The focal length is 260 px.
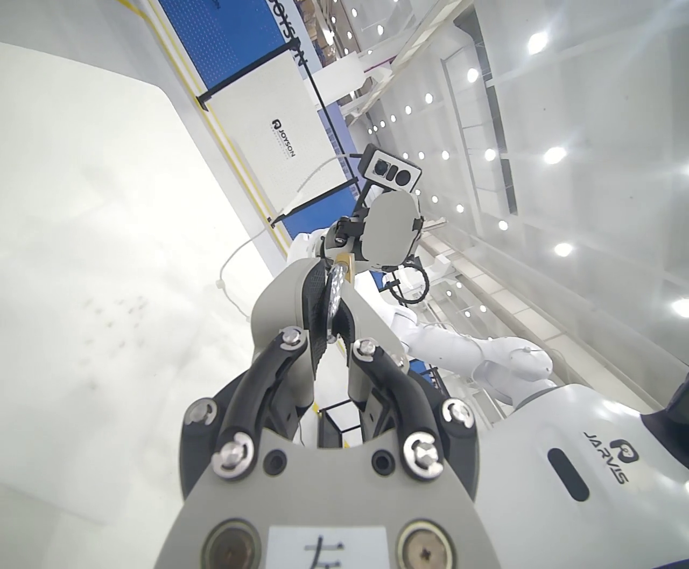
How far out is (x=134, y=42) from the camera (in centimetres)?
177.1

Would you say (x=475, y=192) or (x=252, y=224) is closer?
(x=252, y=224)

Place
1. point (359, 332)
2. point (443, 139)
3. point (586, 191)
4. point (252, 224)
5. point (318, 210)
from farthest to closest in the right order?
point (443, 139) → point (586, 191) → point (318, 210) → point (252, 224) → point (359, 332)

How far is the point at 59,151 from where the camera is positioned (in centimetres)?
26.5

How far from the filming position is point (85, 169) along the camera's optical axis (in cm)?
29.3

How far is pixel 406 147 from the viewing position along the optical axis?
23.067 ft

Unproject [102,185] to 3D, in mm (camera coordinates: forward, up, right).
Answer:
(312, 128, -299)

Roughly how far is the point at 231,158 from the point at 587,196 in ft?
17.645

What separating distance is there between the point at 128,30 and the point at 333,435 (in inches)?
145.58

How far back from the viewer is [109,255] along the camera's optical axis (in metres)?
0.288

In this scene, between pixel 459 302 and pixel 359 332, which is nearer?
pixel 359 332

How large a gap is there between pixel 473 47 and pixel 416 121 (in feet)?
6.886

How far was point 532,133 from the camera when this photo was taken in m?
4.218

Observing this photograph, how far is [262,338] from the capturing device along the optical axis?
9.8cm

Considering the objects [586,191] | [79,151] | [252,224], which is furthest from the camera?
[586,191]

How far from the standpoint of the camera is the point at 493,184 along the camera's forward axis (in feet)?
17.634

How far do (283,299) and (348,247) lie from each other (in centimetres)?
15.0

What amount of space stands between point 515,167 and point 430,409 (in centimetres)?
625.0

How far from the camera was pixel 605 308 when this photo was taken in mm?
4314

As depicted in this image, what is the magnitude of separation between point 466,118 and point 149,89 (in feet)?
21.310

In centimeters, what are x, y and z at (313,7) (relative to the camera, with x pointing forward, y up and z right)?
(547.1, 636.1, -48.9)

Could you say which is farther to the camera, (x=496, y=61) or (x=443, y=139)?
(x=443, y=139)

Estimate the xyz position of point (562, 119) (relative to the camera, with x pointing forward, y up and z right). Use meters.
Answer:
(3.730, 2.594, 3.578)
